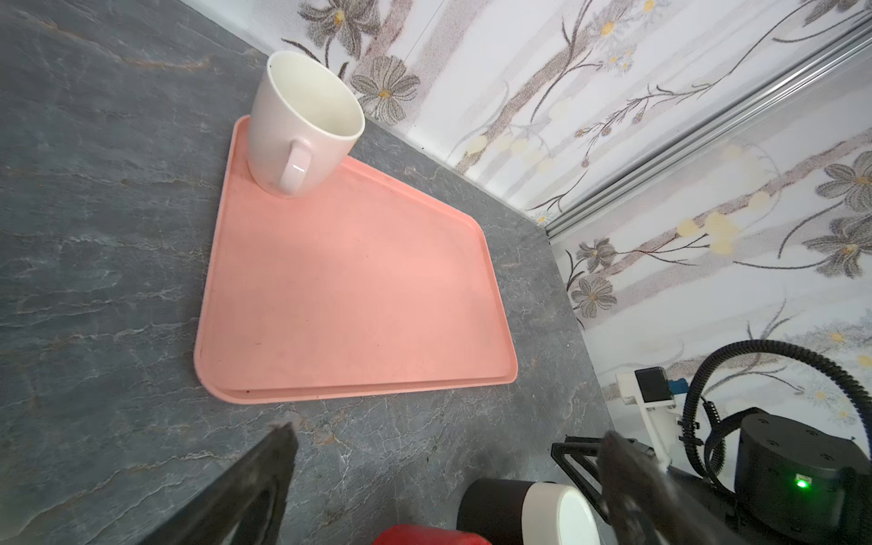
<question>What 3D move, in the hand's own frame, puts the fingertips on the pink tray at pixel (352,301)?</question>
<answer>left: 3.6 inches / down: 3.1 inches / forward: 8.0 inches</answer>
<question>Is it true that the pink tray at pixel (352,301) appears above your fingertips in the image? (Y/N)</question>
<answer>Y</answer>
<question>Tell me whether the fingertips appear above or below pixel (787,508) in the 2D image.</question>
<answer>above</answer>
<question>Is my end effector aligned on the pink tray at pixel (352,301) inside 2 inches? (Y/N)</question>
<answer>N</answer>
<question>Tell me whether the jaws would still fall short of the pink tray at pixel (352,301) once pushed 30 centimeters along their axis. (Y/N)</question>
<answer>N</answer>
